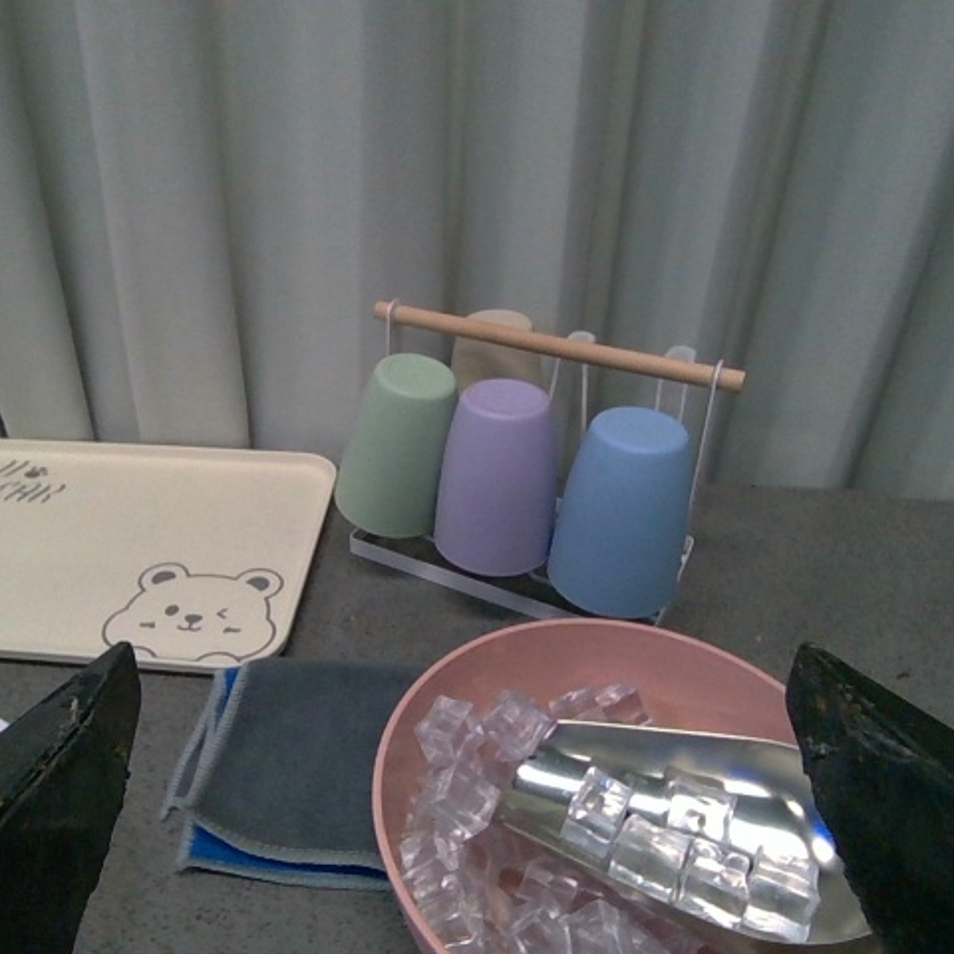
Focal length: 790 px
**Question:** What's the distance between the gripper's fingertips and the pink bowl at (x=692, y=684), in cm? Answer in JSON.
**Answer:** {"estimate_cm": 32.3}

